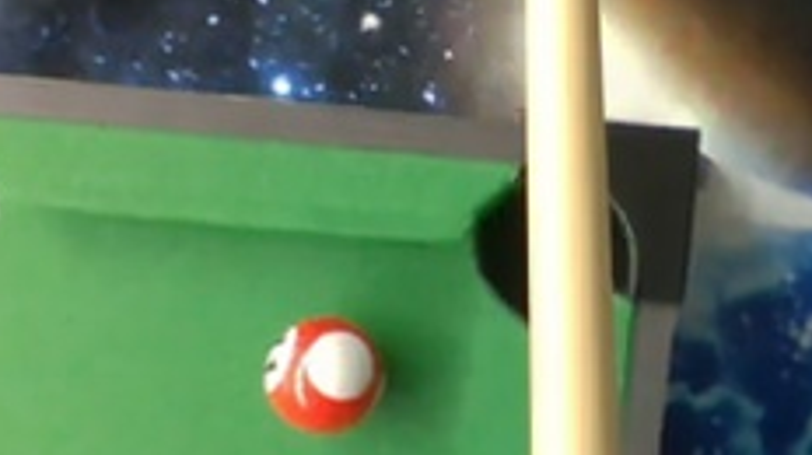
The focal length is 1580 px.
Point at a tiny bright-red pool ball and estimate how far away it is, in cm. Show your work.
Pixel: (323, 362)
Opposite edges: (283, 416), (365, 334)
Size in the image = sqrt((365 - 283)^2 + (416 - 334)^2) = 116 px
True size ≈ 2.4 cm
Distance from the camera = focal length * true size / size in the image = 1580 * 2.4 / 116 = 32.7 cm
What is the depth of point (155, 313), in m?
0.354
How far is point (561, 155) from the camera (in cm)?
18.6
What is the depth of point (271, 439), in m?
0.353
